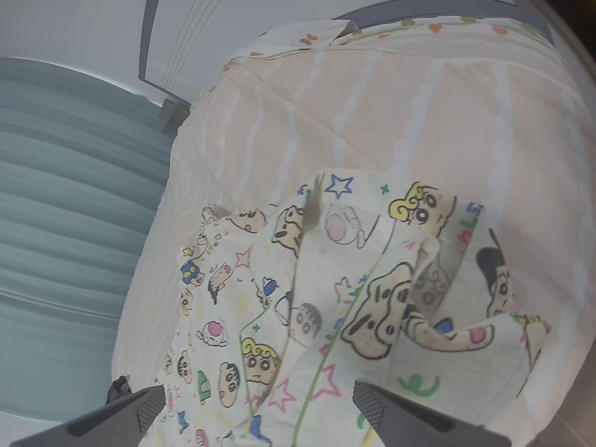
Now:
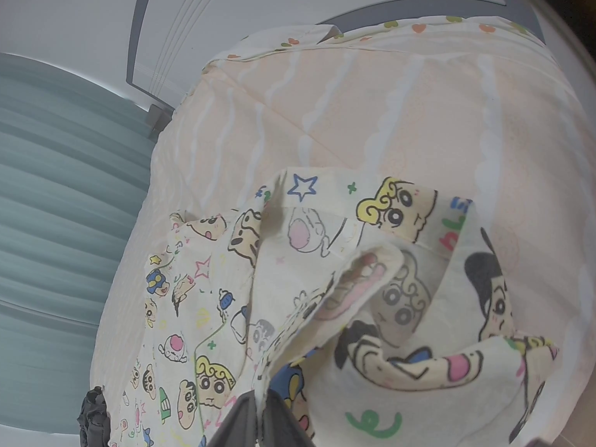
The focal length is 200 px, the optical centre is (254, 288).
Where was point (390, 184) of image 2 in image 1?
[418, 188]
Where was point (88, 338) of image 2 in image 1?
[107, 330]
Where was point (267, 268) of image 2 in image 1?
[309, 258]
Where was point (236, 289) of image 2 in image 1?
[280, 276]
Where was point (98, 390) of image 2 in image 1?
[123, 379]
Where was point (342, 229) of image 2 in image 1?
[376, 224]
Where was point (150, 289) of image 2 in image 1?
[185, 280]
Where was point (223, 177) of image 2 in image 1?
[256, 173]
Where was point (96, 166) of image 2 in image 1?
[112, 162]
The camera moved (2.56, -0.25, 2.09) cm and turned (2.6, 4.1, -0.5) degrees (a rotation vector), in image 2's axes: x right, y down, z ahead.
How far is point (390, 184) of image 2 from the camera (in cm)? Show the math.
In image 1: (418, 188)
Lens distortion: too large to triangulate
Depth: about 9.2 cm
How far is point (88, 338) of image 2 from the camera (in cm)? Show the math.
In image 1: (107, 330)
Lens distortion: too large to triangulate
Depth: about 138.4 cm
